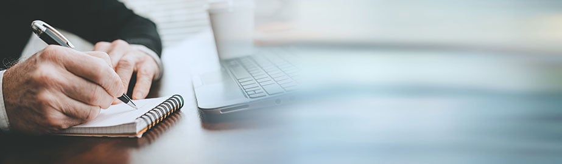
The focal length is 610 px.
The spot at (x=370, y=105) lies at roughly 41.7 centimetres from the camera.
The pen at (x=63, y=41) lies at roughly 60.0 centimetres from the camera.
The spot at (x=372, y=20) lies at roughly 38.2 centimetres from the camera.
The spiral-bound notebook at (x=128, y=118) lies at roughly 54.9 centimetres from the camera.
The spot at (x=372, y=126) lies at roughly 42.4 centimetres from the camera.
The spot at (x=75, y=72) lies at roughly 53.2 centimetres from the camera.
